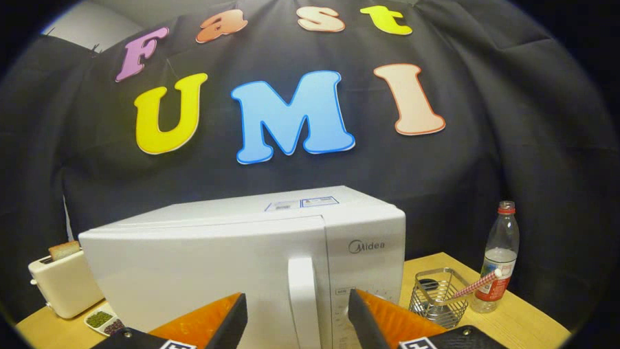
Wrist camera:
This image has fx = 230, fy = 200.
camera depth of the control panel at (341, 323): 17.2cm.
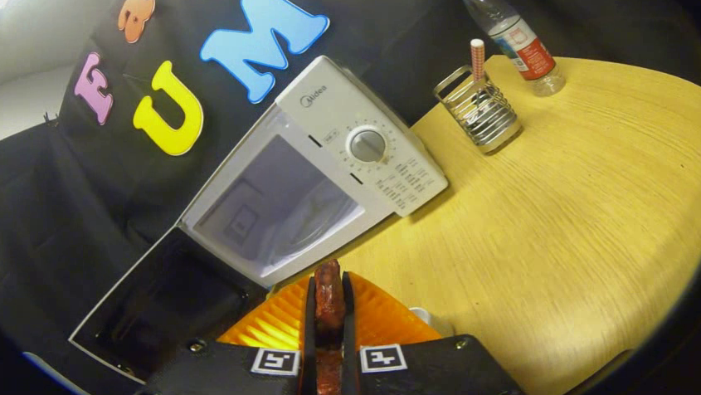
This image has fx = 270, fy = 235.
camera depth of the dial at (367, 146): 29.4cm.
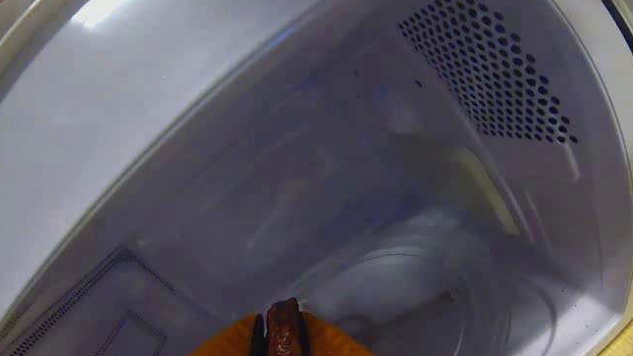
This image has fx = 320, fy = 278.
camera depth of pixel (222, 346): 9.6cm.
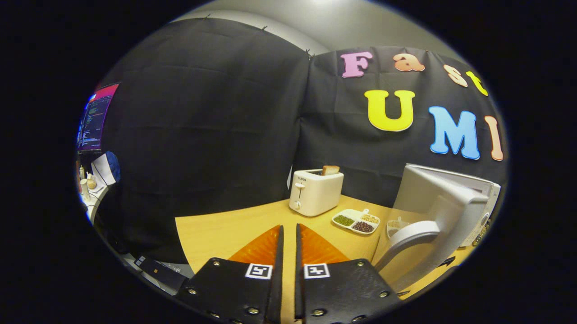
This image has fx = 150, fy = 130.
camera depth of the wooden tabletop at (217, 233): 30.2cm.
